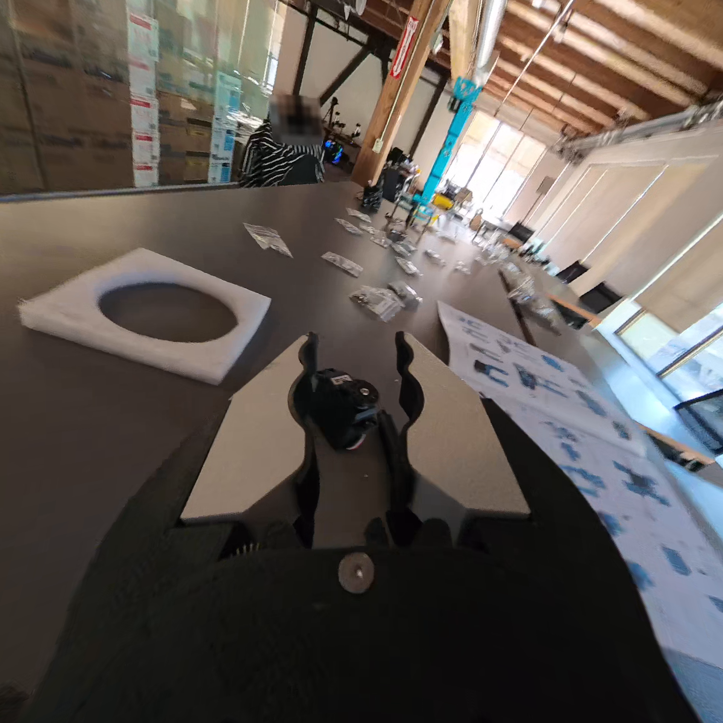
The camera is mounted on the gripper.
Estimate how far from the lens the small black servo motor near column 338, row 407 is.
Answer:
Maybe 7.7 inches.
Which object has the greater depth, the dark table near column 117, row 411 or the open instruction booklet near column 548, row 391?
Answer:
My answer is the open instruction booklet.
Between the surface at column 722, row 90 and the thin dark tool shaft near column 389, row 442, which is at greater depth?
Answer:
Looks like the surface at column 722, row 90.
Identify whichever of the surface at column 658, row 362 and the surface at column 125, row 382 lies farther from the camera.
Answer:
The surface at column 658, row 362 is deeper.
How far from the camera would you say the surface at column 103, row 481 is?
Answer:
Its depth is about 5.7 inches.
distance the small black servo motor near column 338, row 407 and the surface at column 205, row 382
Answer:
Roughly 3.7 inches in a straight line.
